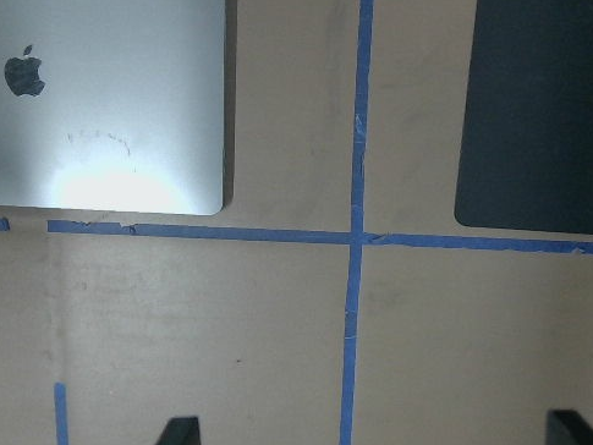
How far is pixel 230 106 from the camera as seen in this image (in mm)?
443

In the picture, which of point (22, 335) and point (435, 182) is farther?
point (22, 335)

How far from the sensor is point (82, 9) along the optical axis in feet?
1.42

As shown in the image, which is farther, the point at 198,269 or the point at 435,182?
the point at 198,269

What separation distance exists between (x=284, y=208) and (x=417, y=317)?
0.466 ft

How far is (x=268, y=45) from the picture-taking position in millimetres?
433

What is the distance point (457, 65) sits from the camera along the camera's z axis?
42.3cm

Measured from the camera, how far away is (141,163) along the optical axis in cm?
45.3

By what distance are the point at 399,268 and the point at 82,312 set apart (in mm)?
267

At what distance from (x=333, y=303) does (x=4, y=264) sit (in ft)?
0.90

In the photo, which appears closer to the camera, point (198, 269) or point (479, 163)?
point (479, 163)

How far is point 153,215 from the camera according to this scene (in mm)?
466

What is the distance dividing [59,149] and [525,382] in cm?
42.4

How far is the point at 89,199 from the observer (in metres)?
0.46

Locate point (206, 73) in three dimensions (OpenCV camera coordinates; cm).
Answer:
(-6.9, -11.3, 43.7)

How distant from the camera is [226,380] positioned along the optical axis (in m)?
0.49

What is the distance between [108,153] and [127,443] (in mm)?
254

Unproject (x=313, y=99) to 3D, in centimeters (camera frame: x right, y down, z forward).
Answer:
(1.3, -9.5, 43.8)

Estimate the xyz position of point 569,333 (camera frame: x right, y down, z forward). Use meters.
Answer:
(0.225, 0.091, 0.458)

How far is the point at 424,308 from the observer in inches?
18.25

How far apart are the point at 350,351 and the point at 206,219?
0.16 meters
